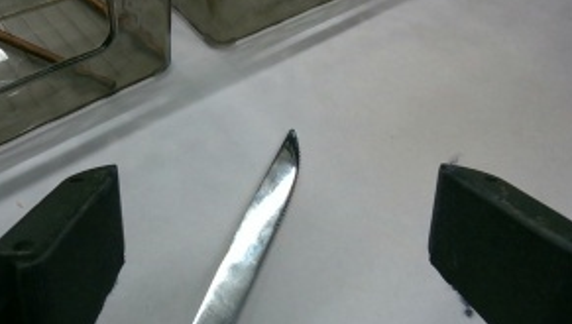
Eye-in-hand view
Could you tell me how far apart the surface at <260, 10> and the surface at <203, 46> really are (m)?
0.037

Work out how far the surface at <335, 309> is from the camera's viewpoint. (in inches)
6.6

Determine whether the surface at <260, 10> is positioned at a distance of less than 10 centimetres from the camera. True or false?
False

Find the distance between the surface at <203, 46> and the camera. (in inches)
9.3

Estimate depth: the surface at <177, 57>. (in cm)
22.7

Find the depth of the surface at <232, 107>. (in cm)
21.5

